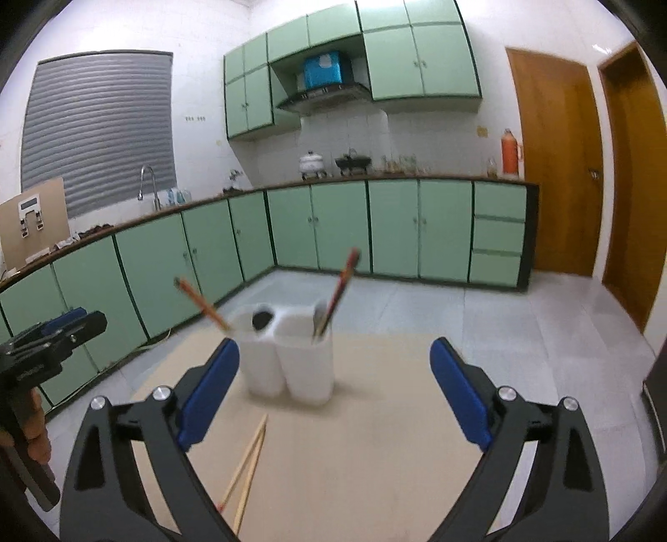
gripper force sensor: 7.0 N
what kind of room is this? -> a kitchen
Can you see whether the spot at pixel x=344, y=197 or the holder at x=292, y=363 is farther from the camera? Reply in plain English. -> the spot at pixel x=344, y=197
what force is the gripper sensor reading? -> it's reading 7.0 N.
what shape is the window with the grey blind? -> it's rectangular.
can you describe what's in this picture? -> two black gripper fingers with blue pads reach toward a white two-part container holding utensils, with a pair of chopsticks on the tan surface and green cabinets behind.
